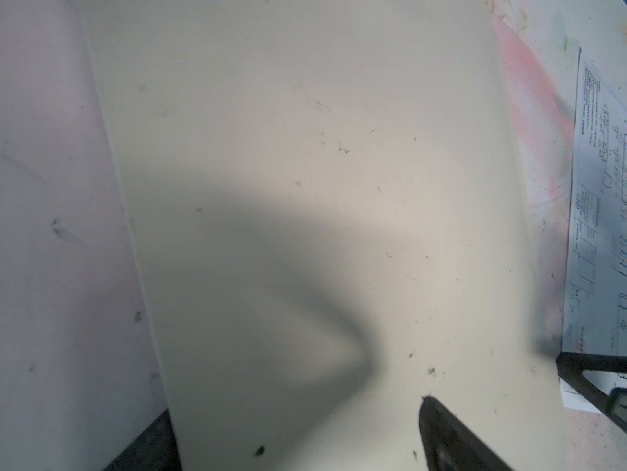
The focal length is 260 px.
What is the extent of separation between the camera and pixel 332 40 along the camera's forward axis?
5.31 inches

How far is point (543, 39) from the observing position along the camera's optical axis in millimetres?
249

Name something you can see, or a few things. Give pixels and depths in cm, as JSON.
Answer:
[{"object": "folder", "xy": [303, 163], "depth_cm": 11.7}]

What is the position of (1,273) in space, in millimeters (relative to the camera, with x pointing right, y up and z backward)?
(-95, -10, -76)

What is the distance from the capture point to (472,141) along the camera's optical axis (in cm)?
17.6

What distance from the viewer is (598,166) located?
277mm

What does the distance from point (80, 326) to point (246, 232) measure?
6.2 cm

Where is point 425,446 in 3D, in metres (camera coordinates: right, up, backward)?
(0.038, -0.067, -0.086)

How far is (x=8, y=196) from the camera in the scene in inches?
3.12

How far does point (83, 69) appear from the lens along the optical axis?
9.2cm

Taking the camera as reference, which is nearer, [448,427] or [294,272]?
[448,427]

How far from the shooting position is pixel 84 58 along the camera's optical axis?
3.65 inches

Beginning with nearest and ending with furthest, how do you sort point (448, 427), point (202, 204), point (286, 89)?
point (448, 427) → point (202, 204) → point (286, 89)

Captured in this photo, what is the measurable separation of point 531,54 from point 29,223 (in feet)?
1.11

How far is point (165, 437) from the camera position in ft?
0.22

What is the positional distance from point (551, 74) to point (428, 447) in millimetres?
308

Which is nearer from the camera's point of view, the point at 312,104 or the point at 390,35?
the point at 312,104

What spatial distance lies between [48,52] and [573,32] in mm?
406
